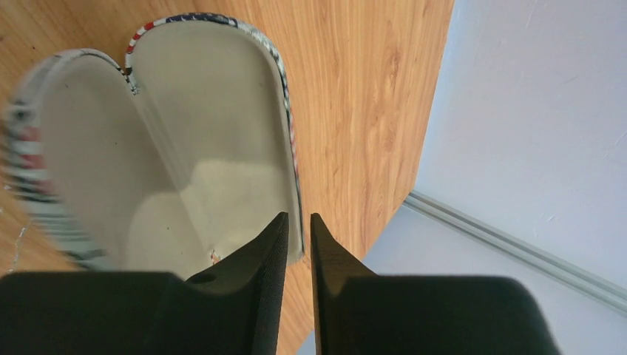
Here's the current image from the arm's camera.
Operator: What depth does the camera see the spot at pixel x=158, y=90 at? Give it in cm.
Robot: 12.2 centimeters
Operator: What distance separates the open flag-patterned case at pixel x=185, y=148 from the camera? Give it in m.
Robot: 0.138 meters
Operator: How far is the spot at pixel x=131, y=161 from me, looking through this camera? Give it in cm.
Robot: 13.5 centimeters
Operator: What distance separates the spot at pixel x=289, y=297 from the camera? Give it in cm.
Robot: 37.1 centimeters
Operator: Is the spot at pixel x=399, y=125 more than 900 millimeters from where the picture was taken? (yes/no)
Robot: no
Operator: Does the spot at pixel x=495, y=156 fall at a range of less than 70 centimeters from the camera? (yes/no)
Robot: yes
